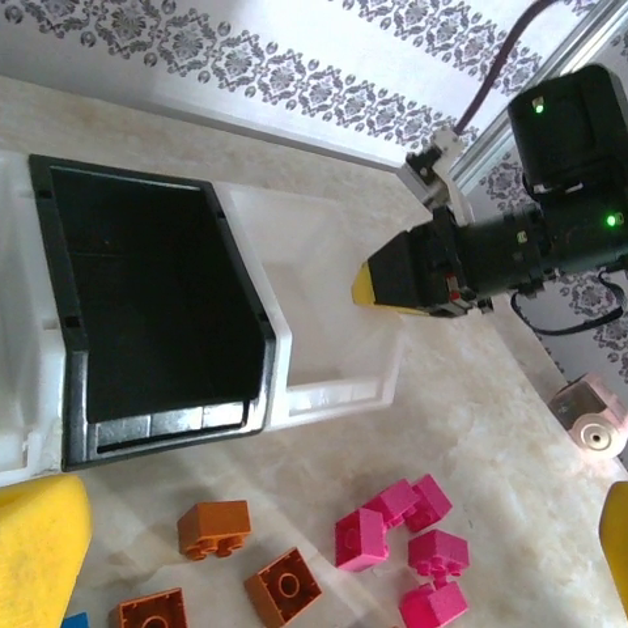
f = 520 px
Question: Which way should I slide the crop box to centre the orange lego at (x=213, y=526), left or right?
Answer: Left.

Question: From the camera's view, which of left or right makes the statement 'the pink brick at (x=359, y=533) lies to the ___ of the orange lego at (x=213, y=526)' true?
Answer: Right.

